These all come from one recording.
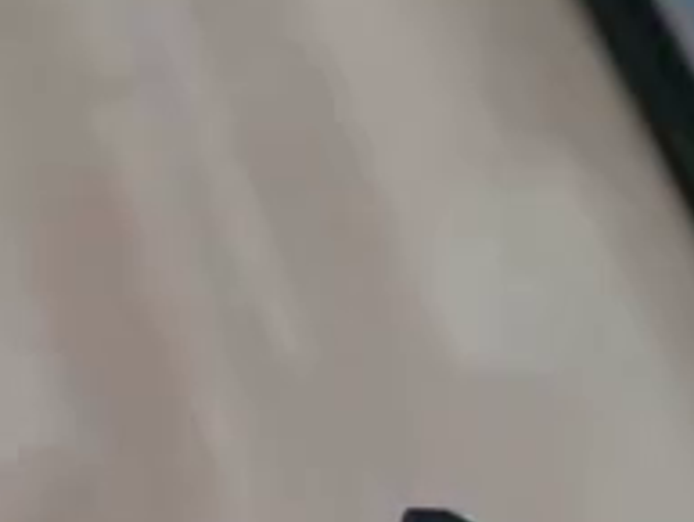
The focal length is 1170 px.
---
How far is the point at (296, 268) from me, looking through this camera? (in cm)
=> 45.9cm.
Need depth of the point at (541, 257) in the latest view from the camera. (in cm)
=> 46.6cm.
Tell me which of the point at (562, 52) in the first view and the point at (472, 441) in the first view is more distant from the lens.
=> The point at (562, 52) in the first view.
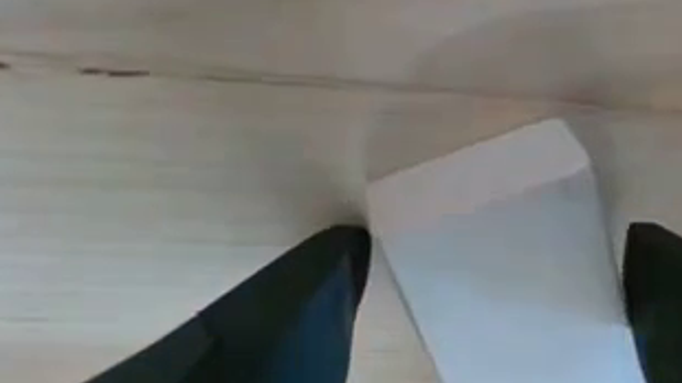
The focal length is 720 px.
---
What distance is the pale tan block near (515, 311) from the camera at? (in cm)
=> 10.3cm.
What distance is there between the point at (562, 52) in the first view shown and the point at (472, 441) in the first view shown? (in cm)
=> 16.5cm.
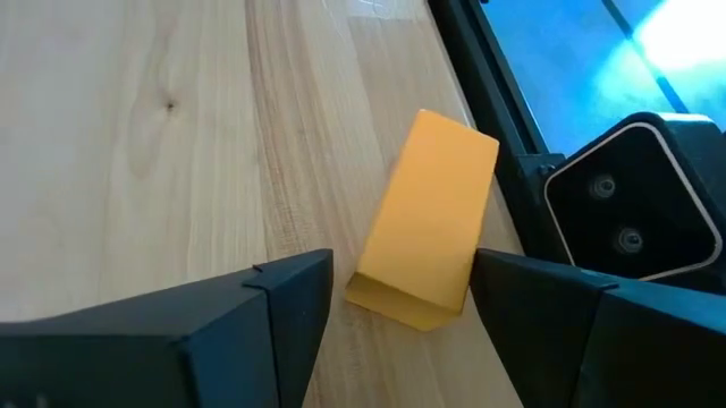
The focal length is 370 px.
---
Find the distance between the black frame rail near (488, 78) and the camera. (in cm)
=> 19.6cm.
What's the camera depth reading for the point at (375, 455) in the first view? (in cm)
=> 43.1cm.
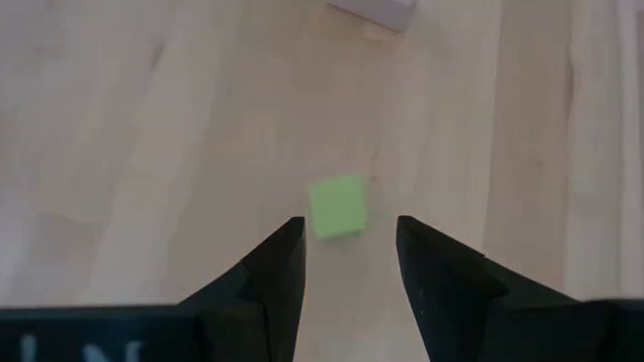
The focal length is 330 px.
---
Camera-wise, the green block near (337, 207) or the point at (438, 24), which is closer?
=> The green block near (337, 207).
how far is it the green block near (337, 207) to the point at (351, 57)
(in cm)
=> 10.7cm.
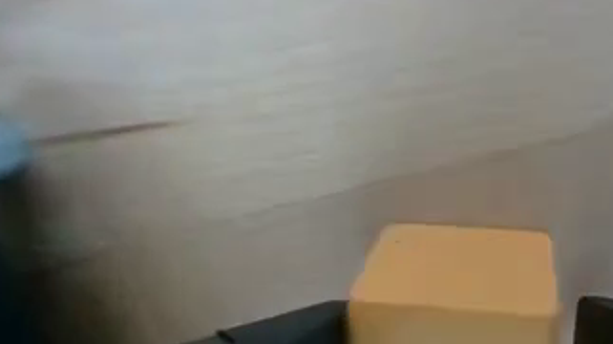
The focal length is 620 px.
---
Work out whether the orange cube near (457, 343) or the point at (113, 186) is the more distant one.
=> The point at (113, 186).
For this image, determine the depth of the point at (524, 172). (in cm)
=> 11.6cm.
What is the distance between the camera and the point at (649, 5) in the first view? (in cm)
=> 49.7cm.
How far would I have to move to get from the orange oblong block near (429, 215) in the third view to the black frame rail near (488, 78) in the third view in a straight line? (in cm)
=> 11.7cm.
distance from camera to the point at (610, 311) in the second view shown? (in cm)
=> 10.5cm.
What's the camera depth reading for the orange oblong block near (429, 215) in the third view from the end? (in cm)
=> 11.5cm.
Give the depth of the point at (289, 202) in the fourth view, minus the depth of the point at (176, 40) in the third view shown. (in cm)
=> 4.6cm.
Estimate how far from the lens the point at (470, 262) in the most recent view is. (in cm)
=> 10.2cm.
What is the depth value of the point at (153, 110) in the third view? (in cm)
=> 14.6cm.
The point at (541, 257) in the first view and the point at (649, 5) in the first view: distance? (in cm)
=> 11.0cm.
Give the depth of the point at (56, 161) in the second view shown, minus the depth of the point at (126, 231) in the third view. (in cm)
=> -2.4cm.
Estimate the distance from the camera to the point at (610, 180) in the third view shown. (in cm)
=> 13.1cm.
